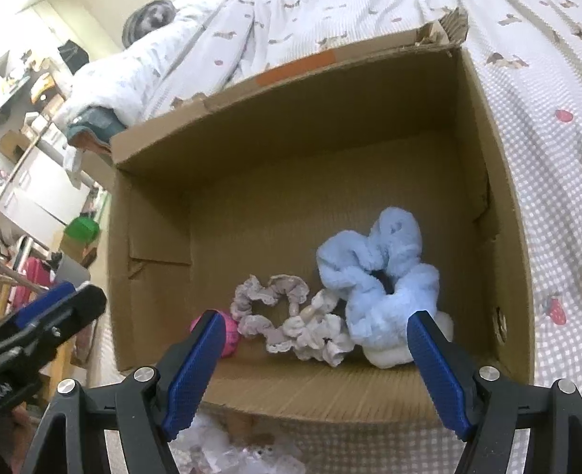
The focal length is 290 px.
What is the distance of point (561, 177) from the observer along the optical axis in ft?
0.55

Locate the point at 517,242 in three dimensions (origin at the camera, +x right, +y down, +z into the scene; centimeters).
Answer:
(9.7, 0.2, 9.8)

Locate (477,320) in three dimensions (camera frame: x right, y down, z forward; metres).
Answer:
(0.126, 0.058, 0.164)

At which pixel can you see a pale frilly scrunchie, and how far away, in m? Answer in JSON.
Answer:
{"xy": [292, 288], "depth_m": 0.230}

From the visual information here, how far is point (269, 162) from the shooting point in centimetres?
25.4

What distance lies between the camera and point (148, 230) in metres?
0.26

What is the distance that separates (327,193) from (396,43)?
19.4 centimetres

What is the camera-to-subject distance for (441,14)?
1.280 feet

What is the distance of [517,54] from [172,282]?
0.52m

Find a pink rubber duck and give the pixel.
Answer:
(231, 333)

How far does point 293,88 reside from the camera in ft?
0.51

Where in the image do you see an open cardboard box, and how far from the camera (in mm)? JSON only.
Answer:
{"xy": [505, 242], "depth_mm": 115}

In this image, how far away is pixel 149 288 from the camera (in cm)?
24.5

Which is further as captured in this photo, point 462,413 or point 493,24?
point 493,24

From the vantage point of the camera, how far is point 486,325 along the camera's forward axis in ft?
0.52

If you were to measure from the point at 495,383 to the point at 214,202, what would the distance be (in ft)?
0.93

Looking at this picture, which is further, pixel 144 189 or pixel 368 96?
pixel 144 189

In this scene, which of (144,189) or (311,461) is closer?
(311,461)

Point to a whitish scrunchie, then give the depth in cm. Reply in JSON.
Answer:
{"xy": [316, 335], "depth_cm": 19.6}

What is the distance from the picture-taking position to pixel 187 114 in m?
0.33

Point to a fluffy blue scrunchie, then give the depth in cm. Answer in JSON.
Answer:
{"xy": [382, 271], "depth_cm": 18.7}

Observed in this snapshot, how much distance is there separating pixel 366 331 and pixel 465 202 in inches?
4.72
